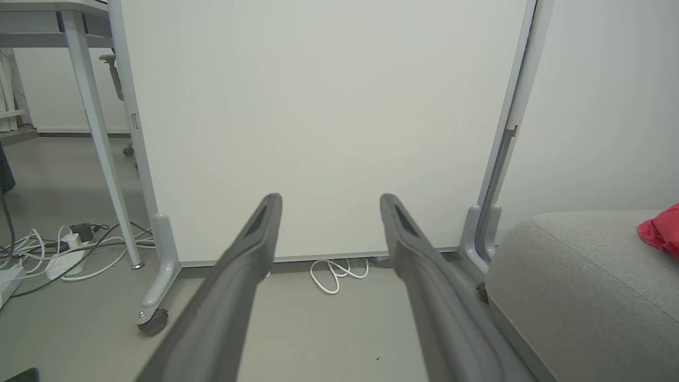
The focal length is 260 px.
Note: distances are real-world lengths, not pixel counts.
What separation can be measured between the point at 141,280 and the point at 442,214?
989 mm

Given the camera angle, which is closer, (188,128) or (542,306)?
(542,306)

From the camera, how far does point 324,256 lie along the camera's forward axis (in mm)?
839

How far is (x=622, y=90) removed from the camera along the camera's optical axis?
29.83 inches

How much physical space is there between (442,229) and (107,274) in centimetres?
111.9

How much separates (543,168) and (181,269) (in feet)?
4.087

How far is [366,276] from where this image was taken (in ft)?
2.844

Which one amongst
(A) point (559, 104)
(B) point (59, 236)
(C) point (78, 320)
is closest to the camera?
(C) point (78, 320)

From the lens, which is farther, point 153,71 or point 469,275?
point 469,275

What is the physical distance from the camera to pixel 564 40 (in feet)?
2.233

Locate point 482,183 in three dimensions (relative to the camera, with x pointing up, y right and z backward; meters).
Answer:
(-0.005, 0.458, -0.825)

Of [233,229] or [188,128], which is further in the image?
[233,229]

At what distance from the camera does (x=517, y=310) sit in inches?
21.66

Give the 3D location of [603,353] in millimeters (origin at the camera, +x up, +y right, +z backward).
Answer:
(-267, 409, -372)

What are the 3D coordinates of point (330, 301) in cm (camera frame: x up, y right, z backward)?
(-35.3, -2.8, -76.3)

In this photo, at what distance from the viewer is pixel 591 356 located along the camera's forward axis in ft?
1.279

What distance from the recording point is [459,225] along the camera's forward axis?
87.4 centimetres

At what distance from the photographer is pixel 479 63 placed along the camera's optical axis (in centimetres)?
68.1

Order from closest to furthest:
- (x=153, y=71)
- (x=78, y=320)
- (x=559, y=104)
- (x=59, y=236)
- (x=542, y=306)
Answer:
(x=542, y=306) → (x=153, y=71) → (x=78, y=320) → (x=559, y=104) → (x=59, y=236)

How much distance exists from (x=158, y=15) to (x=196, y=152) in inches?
12.27

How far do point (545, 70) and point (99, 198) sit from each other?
2.009m

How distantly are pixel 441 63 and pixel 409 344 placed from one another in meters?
0.726

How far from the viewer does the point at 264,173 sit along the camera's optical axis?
27.87 inches
